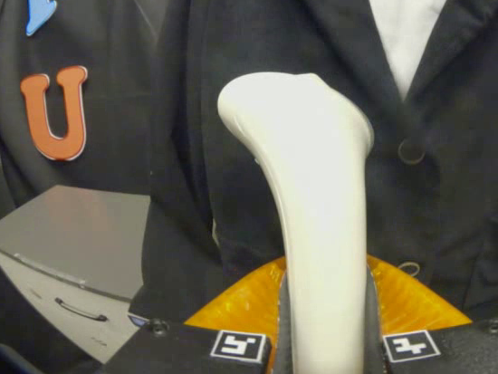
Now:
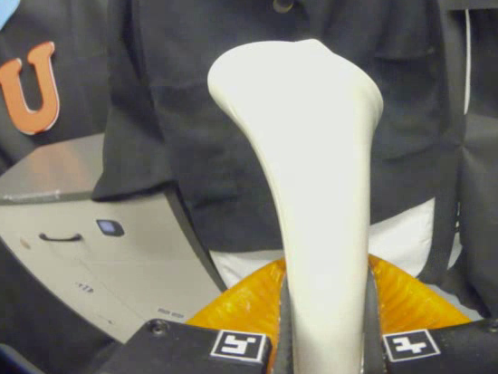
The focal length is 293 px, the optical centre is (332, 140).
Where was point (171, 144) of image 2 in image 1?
hidden
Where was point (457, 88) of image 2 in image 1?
out of view
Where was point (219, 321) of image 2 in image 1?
on the gripper
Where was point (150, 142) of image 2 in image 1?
[200, 270]
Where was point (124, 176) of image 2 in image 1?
[168, 305]
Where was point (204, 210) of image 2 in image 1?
hidden
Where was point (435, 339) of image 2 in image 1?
on the gripper
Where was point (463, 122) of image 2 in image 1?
out of view
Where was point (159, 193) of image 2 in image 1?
hidden
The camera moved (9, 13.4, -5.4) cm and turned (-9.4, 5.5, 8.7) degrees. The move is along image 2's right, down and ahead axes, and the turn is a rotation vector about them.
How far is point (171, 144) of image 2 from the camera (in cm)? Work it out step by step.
In image 1: hidden, so can't triangulate
Depth by eye ≈ 27.8 cm
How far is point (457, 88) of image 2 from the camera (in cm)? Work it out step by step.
In image 1: out of view, so can't triangulate
Depth by eye ≈ 92.6 cm
